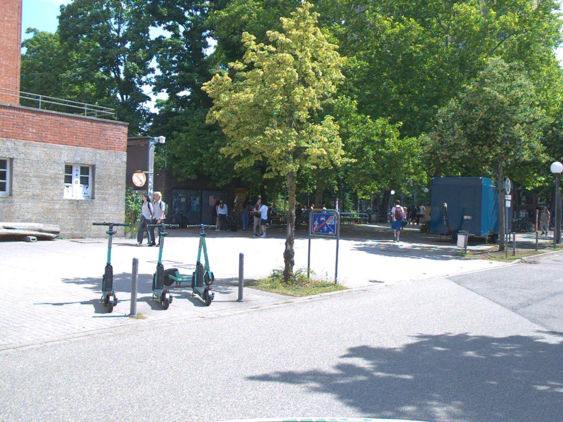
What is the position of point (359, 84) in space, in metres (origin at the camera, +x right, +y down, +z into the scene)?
(4.01, -6.19, 29.04)

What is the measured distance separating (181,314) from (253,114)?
4.33 meters

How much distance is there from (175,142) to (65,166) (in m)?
11.8

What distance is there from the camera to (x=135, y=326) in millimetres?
7684

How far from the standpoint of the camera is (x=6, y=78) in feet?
89.8

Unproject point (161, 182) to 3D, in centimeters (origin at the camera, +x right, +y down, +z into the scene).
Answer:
(-678, -155, 3242)

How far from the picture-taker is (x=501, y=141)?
22899 mm

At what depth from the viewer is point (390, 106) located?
112 feet

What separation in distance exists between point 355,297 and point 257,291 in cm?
190

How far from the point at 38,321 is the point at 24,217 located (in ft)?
39.8

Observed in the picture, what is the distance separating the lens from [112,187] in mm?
21258

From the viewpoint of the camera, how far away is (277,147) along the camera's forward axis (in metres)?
11.0

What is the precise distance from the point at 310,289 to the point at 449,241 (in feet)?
56.5

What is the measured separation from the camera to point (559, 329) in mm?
8089

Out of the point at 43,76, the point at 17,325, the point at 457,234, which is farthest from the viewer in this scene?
the point at 43,76

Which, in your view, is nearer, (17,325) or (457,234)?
(17,325)

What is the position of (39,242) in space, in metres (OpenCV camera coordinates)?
(-7.73, 0.98, 18.43)

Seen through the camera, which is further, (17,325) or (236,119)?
(236,119)

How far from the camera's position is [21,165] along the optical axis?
18.6 m

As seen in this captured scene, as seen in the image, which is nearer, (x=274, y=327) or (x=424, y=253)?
(x=274, y=327)

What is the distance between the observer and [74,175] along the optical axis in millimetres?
20333

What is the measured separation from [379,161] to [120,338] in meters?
21.4

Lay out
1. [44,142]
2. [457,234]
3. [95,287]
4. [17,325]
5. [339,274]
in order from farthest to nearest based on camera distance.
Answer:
[457,234] → [44,142] → [339,274] → [95,287] → [17,325]
